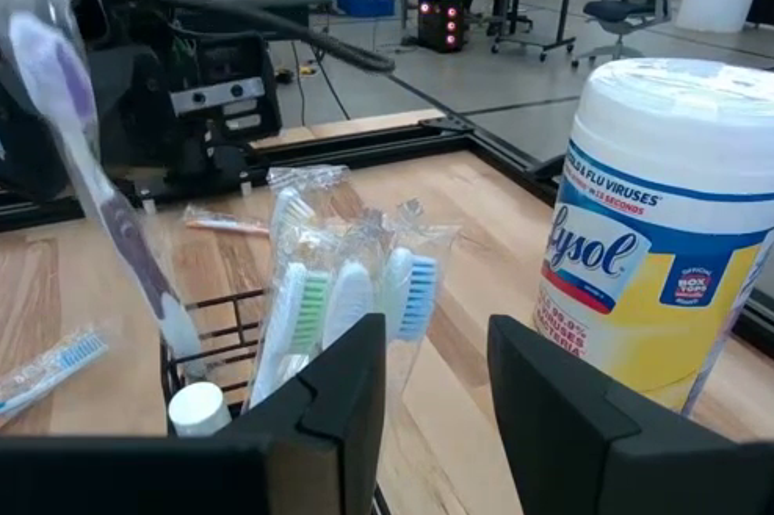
**Would it be a mistake to describe the white cylindrical canister seen at 699,133 as being to the left of the toothbrush seen at 408,277 in this photo?**
Yes

**Moving the center of a region of interest from the toothbrush seen at 408,277 over to the white cylindrical canister seen at 699,133, is the horizontal move to the right or left?**
Right

